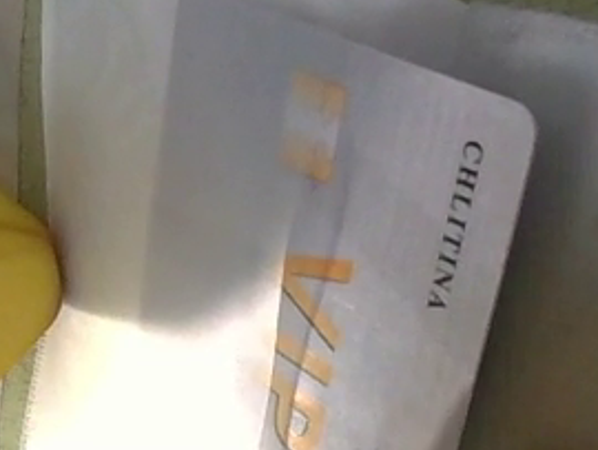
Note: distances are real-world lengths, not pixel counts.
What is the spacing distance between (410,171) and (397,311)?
0.057 ft

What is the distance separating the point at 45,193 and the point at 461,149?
0.08 m

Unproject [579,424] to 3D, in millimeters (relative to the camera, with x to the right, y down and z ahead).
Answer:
(32, 23, 97)

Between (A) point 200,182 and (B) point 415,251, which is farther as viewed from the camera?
(A) point 200,182

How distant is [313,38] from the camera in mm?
111

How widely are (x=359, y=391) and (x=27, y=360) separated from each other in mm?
72

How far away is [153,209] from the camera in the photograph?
0.14 meters

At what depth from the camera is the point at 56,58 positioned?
5.65 inches

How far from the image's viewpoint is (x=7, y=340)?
0.453 feet

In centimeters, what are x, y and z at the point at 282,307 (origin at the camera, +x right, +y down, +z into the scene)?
(-0.2, 1.1, 12.0)

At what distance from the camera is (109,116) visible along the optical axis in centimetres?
13.8

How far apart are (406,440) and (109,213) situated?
61 millimetres

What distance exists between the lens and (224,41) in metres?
0.12

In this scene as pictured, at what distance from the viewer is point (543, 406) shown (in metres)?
0.10

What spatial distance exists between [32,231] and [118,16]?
3.6cm

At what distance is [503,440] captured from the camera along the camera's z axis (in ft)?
0.34

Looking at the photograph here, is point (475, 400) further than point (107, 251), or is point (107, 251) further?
point (107, 251)

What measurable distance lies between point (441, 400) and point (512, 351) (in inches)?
0.40

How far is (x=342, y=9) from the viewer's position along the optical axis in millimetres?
107

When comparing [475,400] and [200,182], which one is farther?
[200,182]

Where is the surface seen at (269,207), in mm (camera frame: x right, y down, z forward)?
(-4, -2, 120)
